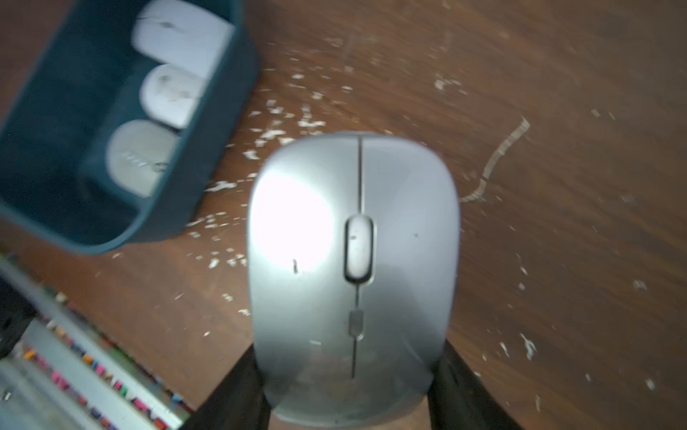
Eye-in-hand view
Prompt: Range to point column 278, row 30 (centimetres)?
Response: 27.0 centimetres

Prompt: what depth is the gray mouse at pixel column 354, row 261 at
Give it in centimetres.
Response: 6.4 centimetres

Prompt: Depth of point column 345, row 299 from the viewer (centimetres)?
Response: 6.5 centimetres

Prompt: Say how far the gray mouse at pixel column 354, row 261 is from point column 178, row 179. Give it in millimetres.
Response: 189 millimetres

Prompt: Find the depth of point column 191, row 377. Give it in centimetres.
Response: 22.1 centimetres

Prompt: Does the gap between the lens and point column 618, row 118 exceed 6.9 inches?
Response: Yep

